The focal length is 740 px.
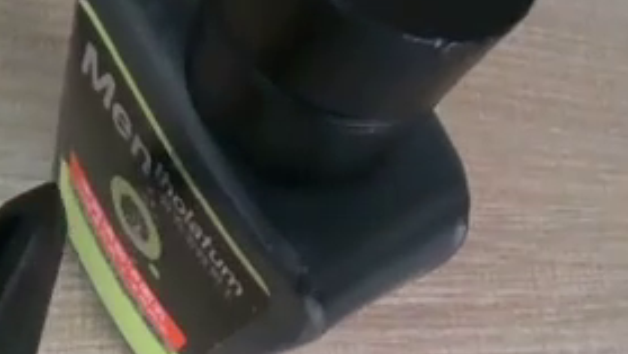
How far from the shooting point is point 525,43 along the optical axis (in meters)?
0.274

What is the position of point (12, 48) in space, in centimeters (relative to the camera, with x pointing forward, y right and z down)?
(19.7, -8.1, -3.4)

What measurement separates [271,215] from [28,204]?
38mm

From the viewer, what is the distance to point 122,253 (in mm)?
133

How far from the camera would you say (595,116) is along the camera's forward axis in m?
0.273

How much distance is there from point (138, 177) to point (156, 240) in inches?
0.48

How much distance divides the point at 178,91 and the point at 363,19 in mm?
35

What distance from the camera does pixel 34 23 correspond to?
202 millimetres

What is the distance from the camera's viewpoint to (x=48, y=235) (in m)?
0.108

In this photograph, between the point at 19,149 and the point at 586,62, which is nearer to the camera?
the point at 19,149

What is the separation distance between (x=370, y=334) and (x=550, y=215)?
8.2cm

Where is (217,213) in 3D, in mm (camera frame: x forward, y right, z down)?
(99, -13, 5)

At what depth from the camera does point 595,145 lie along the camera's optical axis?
266 mm

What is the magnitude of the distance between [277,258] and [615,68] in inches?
9.22

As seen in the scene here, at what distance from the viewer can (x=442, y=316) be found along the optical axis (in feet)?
0.695

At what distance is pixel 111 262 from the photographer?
0.459 ft

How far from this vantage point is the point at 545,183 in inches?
9.81

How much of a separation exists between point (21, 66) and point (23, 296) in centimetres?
11.6

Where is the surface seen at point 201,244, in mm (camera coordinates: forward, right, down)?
(106, -17, 10)
